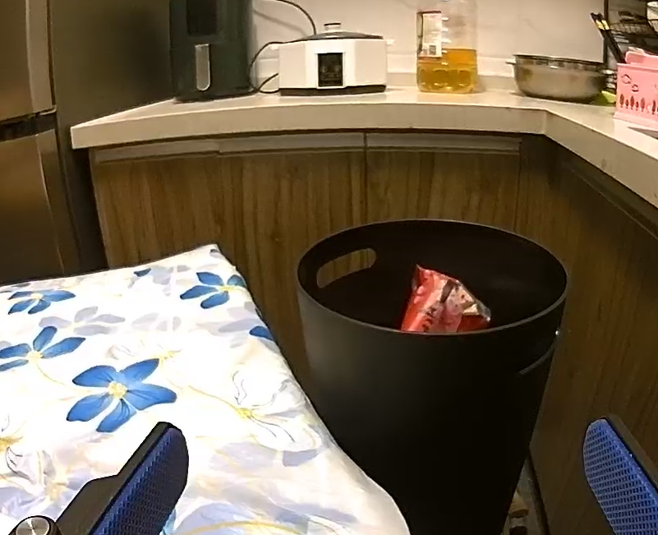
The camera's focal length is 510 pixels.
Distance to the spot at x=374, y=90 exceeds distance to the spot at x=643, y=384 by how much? 68.8 cm
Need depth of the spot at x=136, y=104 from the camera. 124.9 cm
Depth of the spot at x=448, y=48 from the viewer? 112.7 cm
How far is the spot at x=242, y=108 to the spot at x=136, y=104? 50.9 cm
